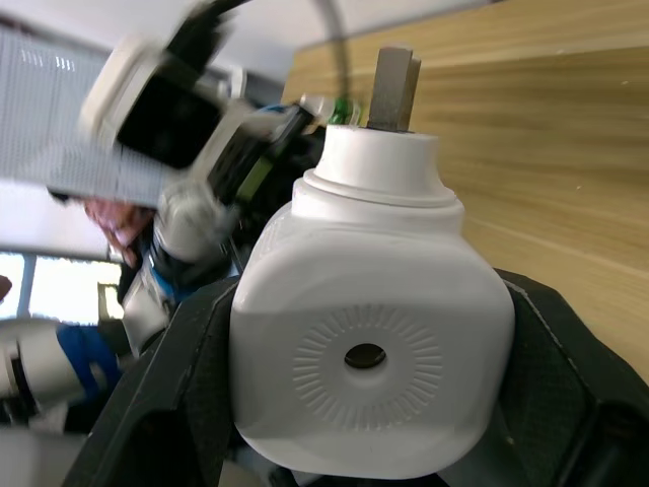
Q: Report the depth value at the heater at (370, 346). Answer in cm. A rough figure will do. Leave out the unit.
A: 8
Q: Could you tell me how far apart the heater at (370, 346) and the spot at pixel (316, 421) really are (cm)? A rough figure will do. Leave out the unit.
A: 2
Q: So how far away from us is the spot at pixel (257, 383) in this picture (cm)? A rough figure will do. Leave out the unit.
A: 8
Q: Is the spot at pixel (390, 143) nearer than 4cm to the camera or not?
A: no
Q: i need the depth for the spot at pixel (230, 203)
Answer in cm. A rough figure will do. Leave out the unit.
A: 18
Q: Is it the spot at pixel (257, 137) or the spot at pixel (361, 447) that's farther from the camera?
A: spot at pixel (257, 137)
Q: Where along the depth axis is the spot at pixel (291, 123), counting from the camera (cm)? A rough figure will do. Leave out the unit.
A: 18
